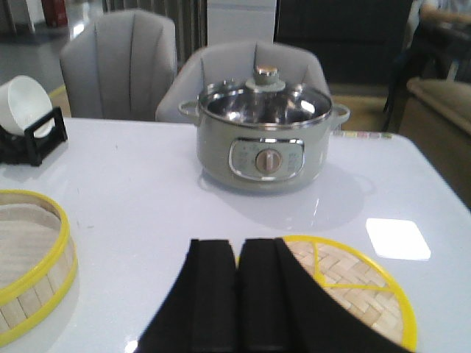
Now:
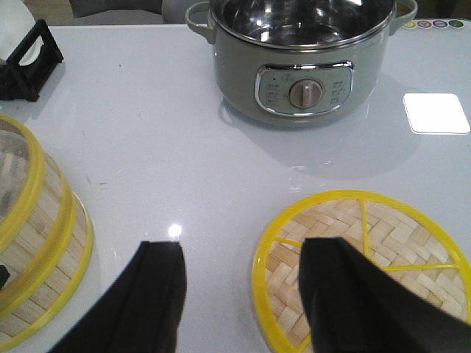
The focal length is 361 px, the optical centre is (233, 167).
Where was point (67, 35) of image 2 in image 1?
[73, 124]
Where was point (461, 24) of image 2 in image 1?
[390, 137]
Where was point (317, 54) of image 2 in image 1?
[276, 131]
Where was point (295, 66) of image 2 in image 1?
[260, 140]
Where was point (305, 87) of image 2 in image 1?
[268, 156]
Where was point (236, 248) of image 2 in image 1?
hidden
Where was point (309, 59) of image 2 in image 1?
[270, 134]
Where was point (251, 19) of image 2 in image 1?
[228, 115]
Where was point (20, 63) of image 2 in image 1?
[34, 134]
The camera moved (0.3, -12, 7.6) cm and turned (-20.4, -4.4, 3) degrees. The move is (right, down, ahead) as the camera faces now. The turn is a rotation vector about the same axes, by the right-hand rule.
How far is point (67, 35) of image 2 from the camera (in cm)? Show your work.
Match in image 1: (73, 124)
Lens distortion: small
With the camera's turn undone = (73, 124) rotated by (20.4, 4.4, -3) degrees = (84, -6)
Disparity in y = -6 - 35 = -41 px
Pixels from centre = -6 - 167 = -173 px
Depth = (focal length * move down - pixels from centre * move ahead) / disparity = (361 * (-12) - (-173) * 7.6) / (-41) = (-4332 - (-1314.8)) / (-41) = -3017.2 / (-41) = 73.6 cm
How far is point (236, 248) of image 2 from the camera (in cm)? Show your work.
Match in image 1: hidden, so can't triangulate
Estimated depth ~ 41.5 cm
